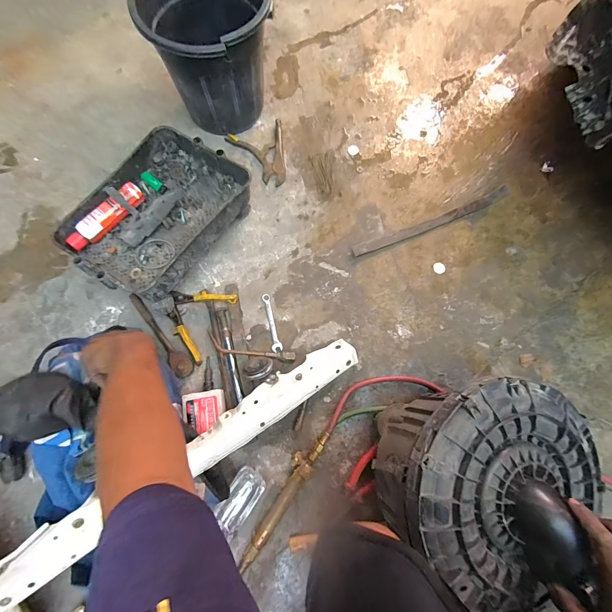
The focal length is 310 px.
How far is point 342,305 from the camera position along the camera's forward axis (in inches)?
30.90

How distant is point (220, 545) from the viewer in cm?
25.6

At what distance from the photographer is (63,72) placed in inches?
37.36

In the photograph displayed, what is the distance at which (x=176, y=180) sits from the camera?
0.81 metres

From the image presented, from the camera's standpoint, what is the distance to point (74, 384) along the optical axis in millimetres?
489

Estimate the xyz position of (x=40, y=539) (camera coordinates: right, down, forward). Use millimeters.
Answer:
(-425, 374, 504)

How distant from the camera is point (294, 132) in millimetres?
915

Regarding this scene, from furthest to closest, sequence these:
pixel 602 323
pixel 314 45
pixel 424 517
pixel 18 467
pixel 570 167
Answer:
1. pixel 314 45
2. pixel 570 167
3. pixel 602 323
4. pixel 18 467
5. pixel 424 517

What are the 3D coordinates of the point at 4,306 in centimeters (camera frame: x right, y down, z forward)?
(-72.0, 0.1, 75.2)

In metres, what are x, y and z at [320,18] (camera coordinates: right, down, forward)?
(0.049, -0.948, 1.039)

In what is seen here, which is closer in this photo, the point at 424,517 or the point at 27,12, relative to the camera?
the point at 424,517

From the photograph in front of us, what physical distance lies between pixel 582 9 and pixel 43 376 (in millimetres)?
1279

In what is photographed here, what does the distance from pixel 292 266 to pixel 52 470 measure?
2.045ft

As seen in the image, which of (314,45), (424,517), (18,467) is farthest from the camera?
(314,45)

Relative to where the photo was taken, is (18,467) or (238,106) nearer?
(18,467)

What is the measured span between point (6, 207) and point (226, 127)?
621mm

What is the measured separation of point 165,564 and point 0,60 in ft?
4.82

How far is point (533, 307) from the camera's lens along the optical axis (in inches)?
30.83

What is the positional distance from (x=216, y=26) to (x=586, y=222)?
115.6 centimetres

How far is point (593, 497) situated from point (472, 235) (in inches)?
23.54

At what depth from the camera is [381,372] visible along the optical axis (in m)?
0.74

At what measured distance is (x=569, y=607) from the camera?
0.39 m

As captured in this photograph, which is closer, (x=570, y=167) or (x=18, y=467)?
(x=18, y=467)
